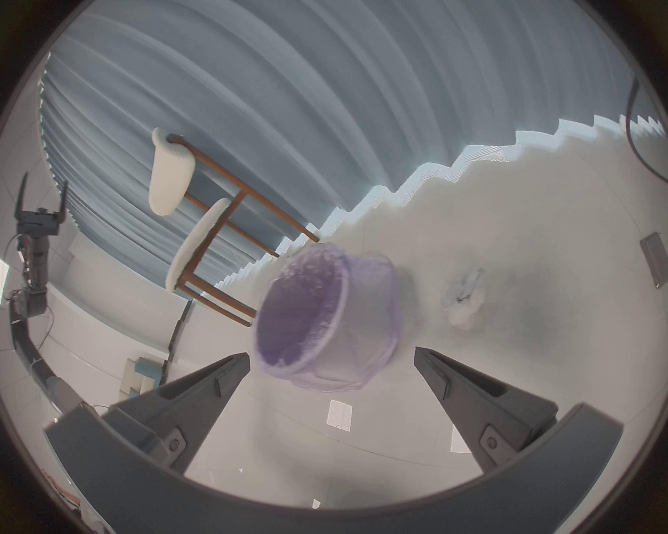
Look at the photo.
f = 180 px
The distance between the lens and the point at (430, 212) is 50 cm.
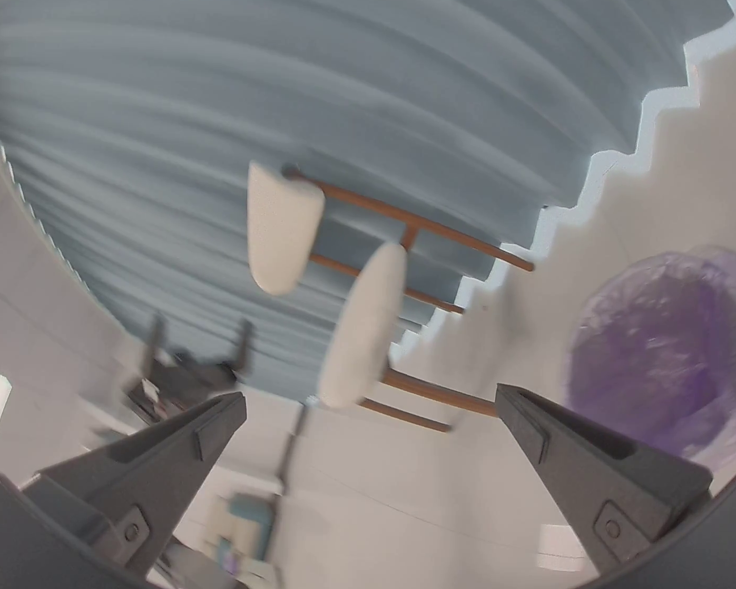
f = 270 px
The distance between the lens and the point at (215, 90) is 50 cm.
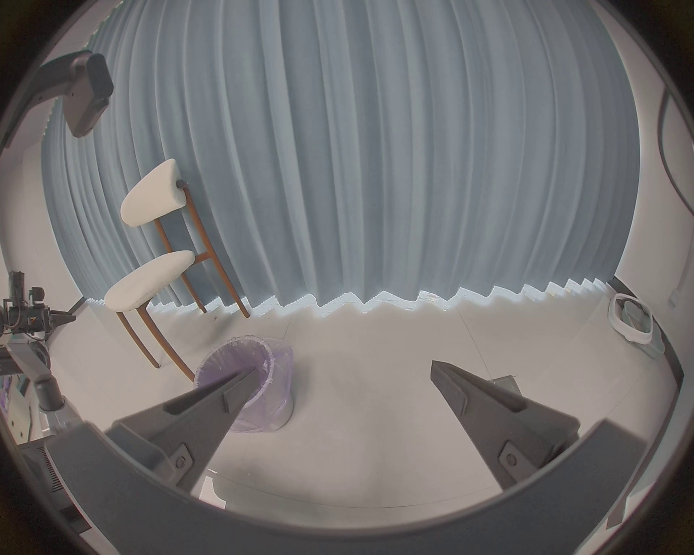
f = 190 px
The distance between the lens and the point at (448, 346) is 65 cm.
